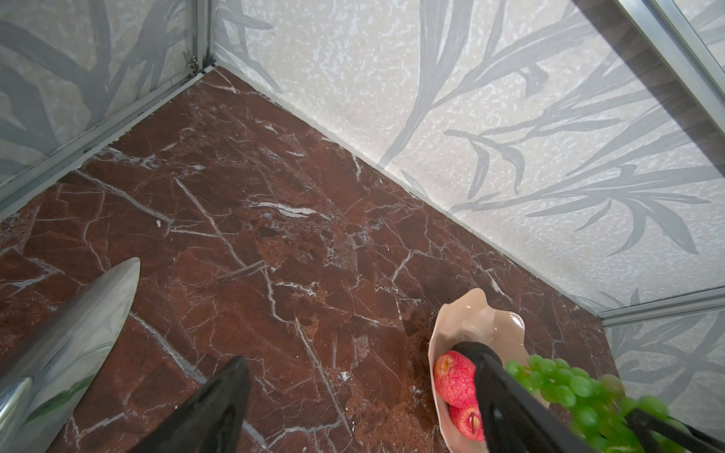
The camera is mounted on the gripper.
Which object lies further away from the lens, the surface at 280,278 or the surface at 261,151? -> the surface at 261,151
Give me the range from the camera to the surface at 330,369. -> ~0.316 metres
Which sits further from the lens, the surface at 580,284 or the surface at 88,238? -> the surface at 580,284
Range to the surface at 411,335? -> ~0.394 metres
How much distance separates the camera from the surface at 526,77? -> ~0.397 metres
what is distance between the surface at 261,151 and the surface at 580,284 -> ~0.872 metres
